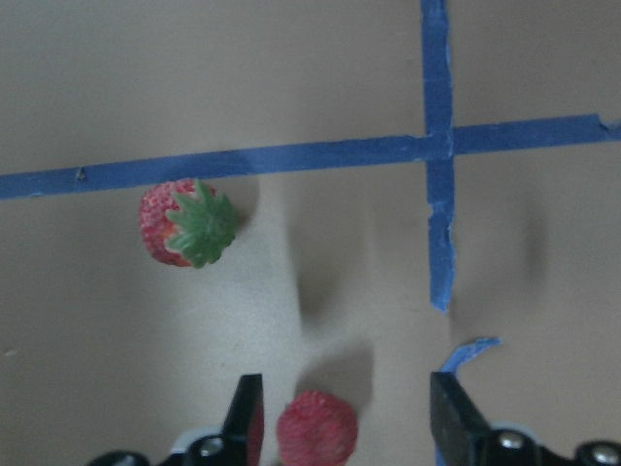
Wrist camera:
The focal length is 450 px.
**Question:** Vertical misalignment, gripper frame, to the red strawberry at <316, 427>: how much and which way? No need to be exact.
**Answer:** Down by 17 mm.

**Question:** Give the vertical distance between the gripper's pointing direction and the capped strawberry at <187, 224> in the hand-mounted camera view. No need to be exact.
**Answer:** Up by 62 mm.

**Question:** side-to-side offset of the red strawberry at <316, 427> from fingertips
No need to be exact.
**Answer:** Left by 10 mm.

